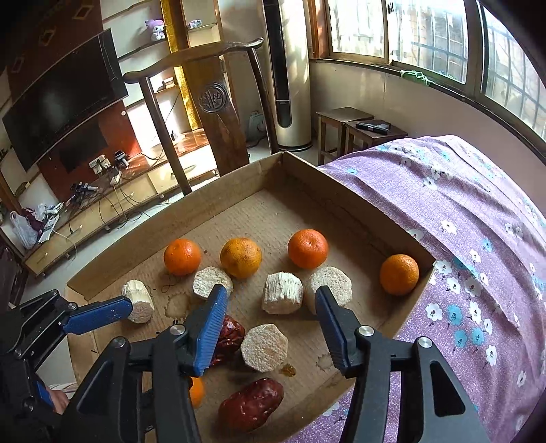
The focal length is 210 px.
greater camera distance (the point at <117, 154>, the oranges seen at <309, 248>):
the point at <117, 154>
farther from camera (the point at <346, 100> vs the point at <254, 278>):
the point at <346, 100>
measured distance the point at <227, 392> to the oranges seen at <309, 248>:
12.9 cm
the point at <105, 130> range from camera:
119.1 cm
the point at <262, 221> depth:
21.7 cm
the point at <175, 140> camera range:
155.4 cm
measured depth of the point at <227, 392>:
11.8 cm
